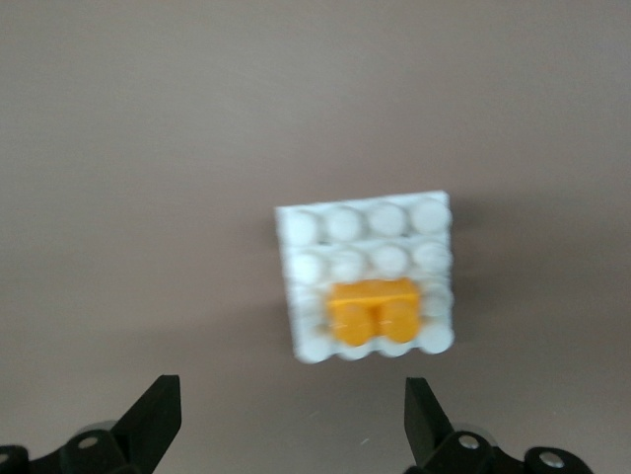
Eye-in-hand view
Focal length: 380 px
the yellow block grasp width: 4 centimeters.
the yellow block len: 6 centimeters.
